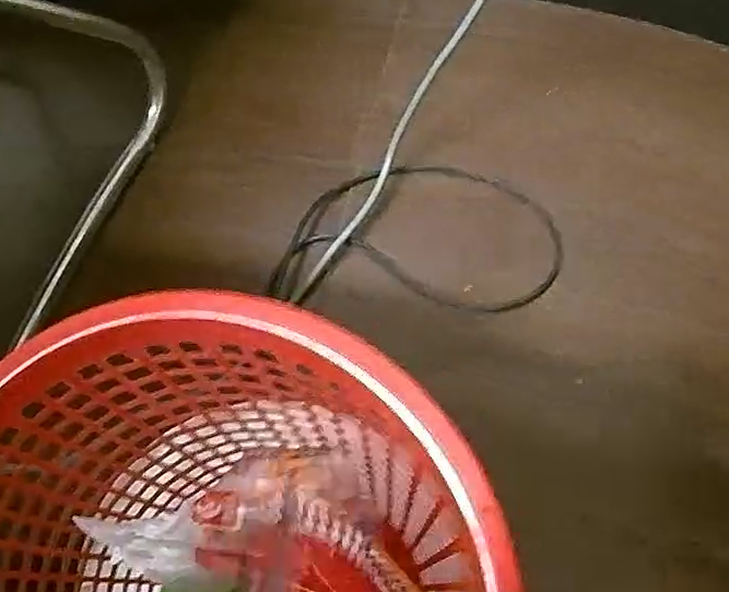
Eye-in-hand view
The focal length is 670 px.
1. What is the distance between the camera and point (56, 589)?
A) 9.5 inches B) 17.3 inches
A) 9.5 inches
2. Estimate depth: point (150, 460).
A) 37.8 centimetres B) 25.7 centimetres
B) 25.7 centimetres
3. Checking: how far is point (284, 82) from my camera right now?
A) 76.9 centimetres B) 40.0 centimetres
A) 76.9 centimetres
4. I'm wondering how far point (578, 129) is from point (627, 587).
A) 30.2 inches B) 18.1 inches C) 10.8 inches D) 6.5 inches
B) 18.1 inches
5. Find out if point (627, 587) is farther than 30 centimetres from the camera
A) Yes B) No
A) Yes
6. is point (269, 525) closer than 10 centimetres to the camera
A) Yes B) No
B) No
